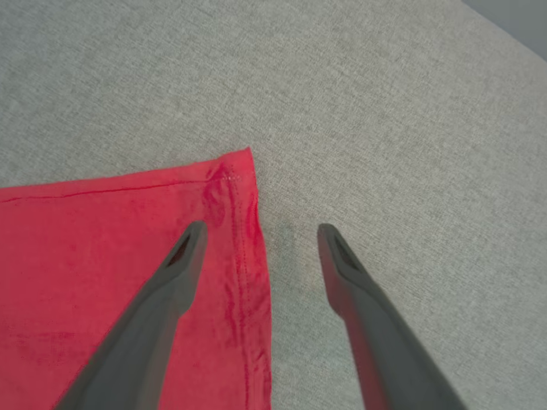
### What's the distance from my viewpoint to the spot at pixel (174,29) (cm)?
16.2 cm.

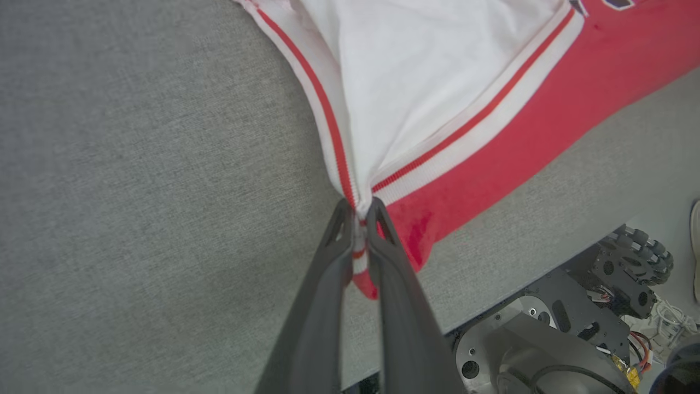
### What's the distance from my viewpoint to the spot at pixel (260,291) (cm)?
14.6 cm.

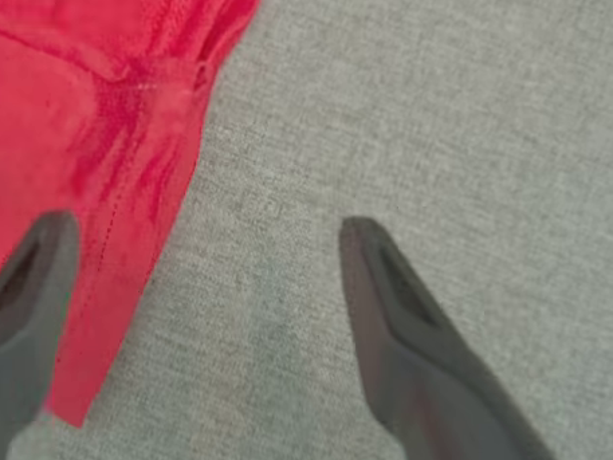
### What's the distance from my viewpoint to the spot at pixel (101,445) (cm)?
17.9 cm.

